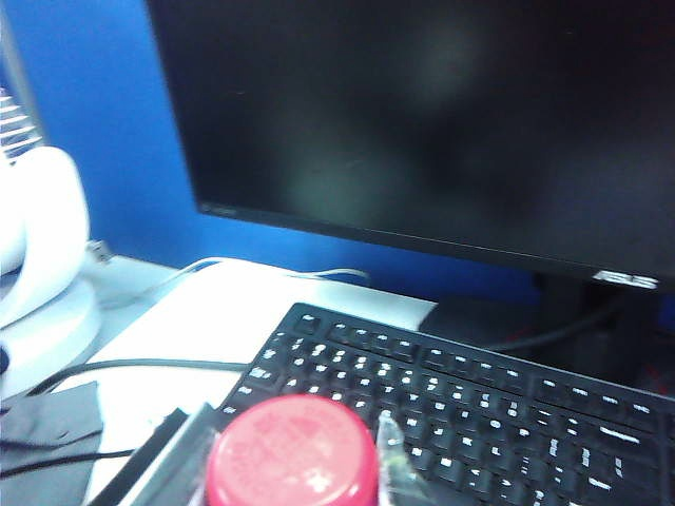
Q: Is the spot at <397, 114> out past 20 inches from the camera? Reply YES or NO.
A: NO
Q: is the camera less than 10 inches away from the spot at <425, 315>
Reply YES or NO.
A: NO
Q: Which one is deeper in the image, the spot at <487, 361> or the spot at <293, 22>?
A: My answer is the spot at <487, 361>.
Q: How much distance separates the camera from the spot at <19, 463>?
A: The depth is 13.1 inches.
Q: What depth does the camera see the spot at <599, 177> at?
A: Roughly 10.1 inches from the viewpoint.
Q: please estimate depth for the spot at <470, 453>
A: That's 12.3 inches.
